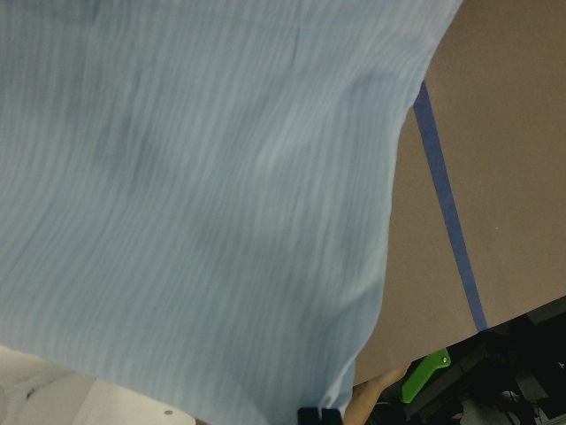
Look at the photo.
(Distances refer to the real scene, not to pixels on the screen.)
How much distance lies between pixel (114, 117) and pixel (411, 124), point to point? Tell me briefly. From pixel (114, 117) to pixel (411, 124) it is 16.2 centimeters.
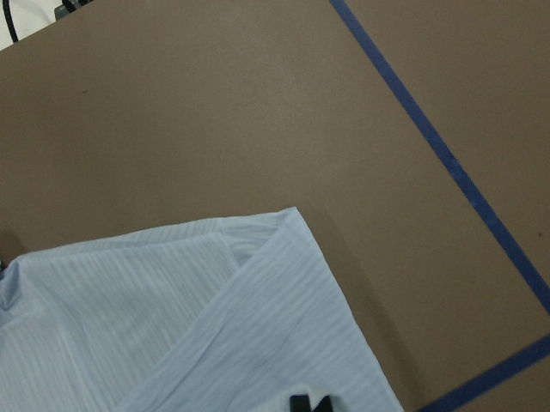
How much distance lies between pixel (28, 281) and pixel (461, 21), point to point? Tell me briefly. From pixel (28, 281) to pixel (461, 21) it is 37.9 centimeters.
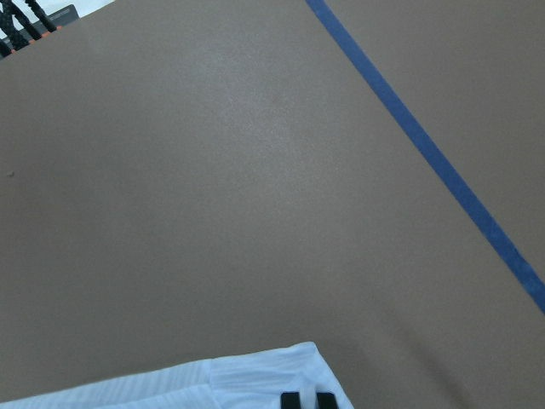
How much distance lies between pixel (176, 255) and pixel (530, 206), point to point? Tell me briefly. From pixel (176, 255) to pixel (530, 206) it is 19.4 centimeters.
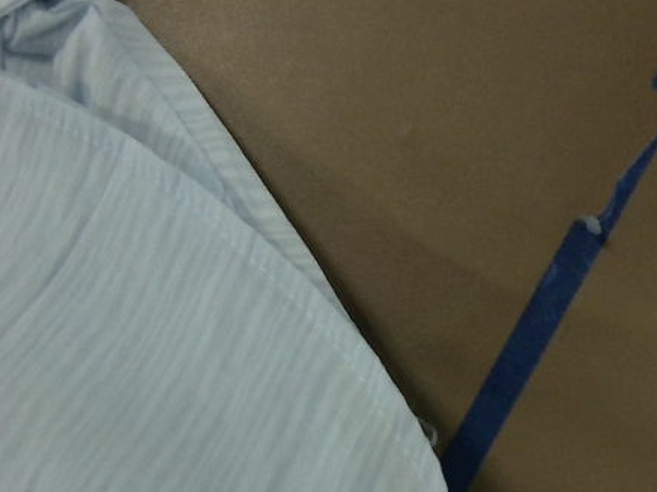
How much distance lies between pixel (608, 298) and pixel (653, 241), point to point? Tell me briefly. From pixel (608, 298) to pixel (653, 241) it is 2.0 centimeters.
